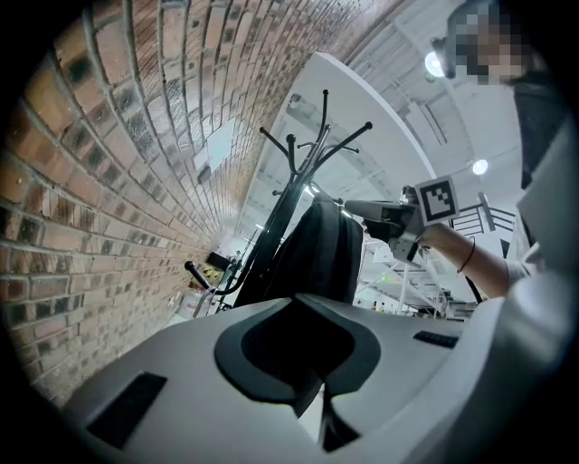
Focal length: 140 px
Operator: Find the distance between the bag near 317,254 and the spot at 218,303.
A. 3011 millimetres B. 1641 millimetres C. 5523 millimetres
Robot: A. 3011 millimetres
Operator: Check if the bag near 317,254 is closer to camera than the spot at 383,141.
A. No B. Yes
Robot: B. Yes
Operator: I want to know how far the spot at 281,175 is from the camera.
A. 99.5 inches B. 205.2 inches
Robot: A. 99.5 inches
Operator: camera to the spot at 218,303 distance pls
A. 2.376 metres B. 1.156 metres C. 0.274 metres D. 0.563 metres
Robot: A. 2.376 metres
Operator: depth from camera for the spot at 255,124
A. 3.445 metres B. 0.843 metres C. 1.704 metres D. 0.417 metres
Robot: B. 0.843 metres
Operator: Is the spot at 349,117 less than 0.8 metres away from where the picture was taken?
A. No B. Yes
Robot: A. No
